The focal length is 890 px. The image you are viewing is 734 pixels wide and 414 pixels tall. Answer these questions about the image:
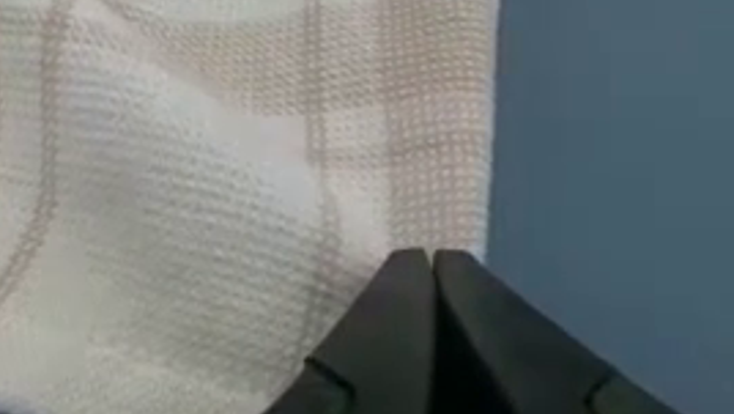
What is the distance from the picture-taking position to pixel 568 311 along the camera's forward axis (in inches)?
4.82

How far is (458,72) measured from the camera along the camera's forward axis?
0.132 metres

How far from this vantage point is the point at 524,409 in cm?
7.0

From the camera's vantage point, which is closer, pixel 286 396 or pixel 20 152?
pixel 286 396

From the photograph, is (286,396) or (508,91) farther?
(508,91)

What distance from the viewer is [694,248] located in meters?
0.127

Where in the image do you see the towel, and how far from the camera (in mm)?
(20, 47), 121 mm

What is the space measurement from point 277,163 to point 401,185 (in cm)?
1.8

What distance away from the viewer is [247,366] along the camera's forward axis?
0.370ft

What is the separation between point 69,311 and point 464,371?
5.5 centimetres

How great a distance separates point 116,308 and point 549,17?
8.4cm

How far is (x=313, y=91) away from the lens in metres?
0.133

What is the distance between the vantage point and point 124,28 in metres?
0.123

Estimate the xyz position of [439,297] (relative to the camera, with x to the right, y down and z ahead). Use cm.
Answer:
(0.7, 0.9, 9.2)

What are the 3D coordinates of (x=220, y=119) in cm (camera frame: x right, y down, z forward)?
(-2.0, -1.2, 12.0)

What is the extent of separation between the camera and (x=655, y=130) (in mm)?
138

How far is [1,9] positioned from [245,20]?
0.036 meters
